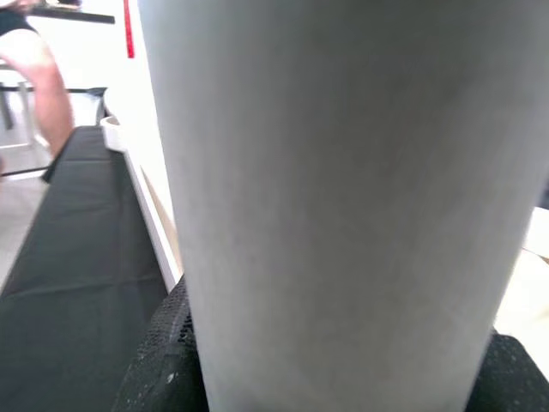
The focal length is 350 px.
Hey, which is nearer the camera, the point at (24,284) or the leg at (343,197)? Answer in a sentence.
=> Between the point at (24,284) and the leg at (343,197), the one that comes first in depth is the leg at (343,197).
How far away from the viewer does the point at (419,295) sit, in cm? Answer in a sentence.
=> The z-distance from the camera to the point at (419,295) is 4.4 centimeters.
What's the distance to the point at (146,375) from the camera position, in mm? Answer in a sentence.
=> Seen from the camera, the point at (146,375) lies at a depth of 55 millimeters.
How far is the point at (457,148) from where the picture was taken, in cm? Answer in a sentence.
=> From where the picture was taken, the point at (457,148) is about 3.9 centimeters away.
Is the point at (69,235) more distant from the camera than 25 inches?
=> No
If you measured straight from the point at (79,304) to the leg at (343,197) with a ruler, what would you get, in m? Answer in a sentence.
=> Measured point to point, the point at (79,304) and the leg at (343,197) are 0.232 meters apart.
